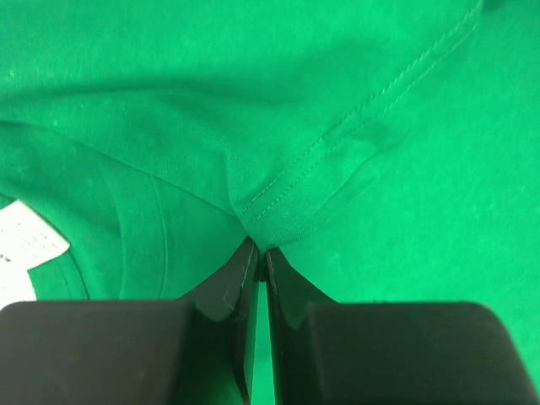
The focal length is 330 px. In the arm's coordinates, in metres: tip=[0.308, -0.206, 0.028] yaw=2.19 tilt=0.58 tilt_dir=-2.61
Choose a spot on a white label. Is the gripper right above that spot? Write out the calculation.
White label: pixel (30, 244)
Going straight down, the gripper lands at: (259, 237)
Gap right in the picture ≈ -0.108 m
Gap up in the picture ≈ -0.002 m
Picture right, in the arm's axes = (cos(yaw), sin(yaw)) = (cos(2.19), sin(2.19)) = (-0.580, 0.814)
Picture up, in the arm's axes = (-sin(yaw), cos(yaw)) = (-0.814, -0.580)
Move = gap right * picture right + gap up * picture up = -0.108 * (-0.580, 0.814) + (-0.002) * (-0.814, -0.580) = (0.064, -0.087) m
Target = tip + move = (0.308, -0.206) + (0.064, -0.087) = (0.372, -0.293) m
Distance to move = sqrt(0.064^2 + (-0.087)^2) = 0.108 m
Lined up (within 0.02 m)? 0.108 >= 0.02, so no
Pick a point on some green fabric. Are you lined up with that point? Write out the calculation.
Green fabric: pixel (359, 135)
Going straight down, the gripper lands at: (259, 237)
Gap right in the picture ≈ 0.041 m
Gap up in the picture ≈ 0.049 m
Picture right, in the arm's axes = (cos(yaw), sin(yaw)) = (cos(2.19), sin(2.19)) = (-0.580, 0.814)
Picture up, in the arm's axes = (-sin(yaw), cos(yaw)) = (-0.814, -0.580)
Move = gap right * picture right + gap up * picture up = 0.041 * (-0.580, 0.814) + 0.049 * (-0.814, -0.580) = (-0.064, 0.005) m
Target = tip + move = (0.308, -0.206) + (-0.064, 0.005) = (0.244, -0.201) m
Distance to move = sqrt((-0.064)^2 + 0.005^2) = 0.064 m
Lined up (within 0.02 m)? 0.064 >= 0.02, so no
